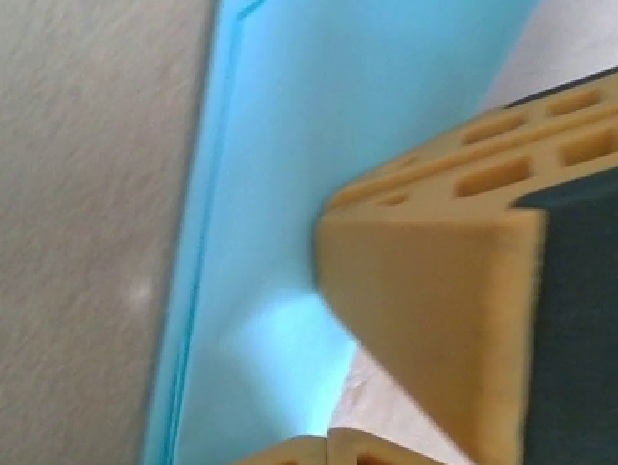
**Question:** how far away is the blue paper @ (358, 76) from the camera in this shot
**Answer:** 10.0 cm from the camera.

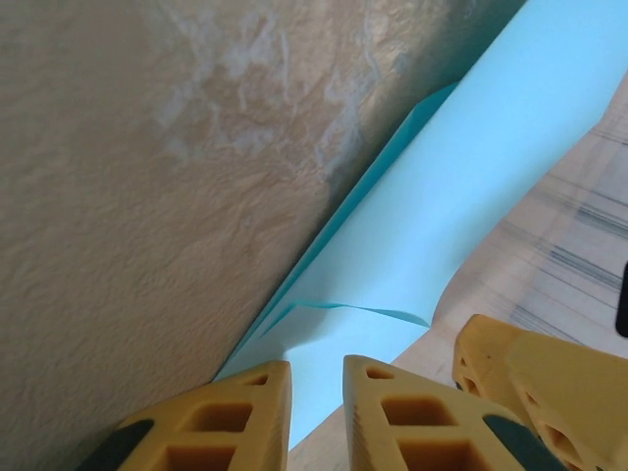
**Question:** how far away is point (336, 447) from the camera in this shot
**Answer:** 18.9 cm from the camera.

